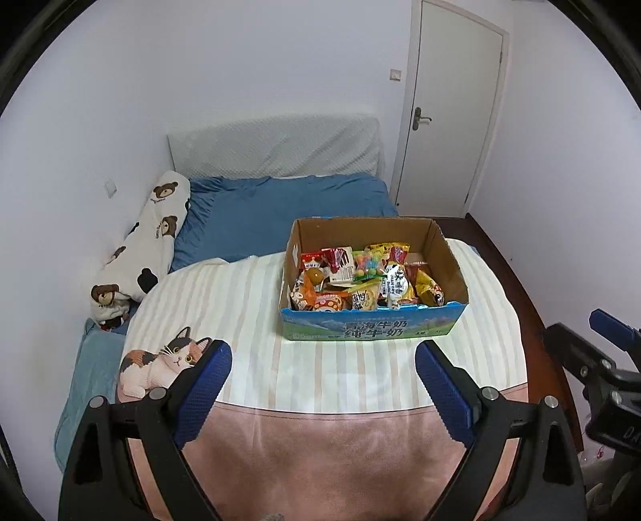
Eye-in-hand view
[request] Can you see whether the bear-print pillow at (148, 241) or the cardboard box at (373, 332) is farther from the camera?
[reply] The bear-print pillow
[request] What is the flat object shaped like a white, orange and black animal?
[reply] It is a cat-shaped cushion or cutout.
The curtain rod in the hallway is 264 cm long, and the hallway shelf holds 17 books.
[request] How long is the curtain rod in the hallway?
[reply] The curtain rod in the hallway is 264 cm long.
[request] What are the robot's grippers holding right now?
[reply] The grippers are not holding anything.
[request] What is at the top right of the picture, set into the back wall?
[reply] It is a white door with a metal handle.
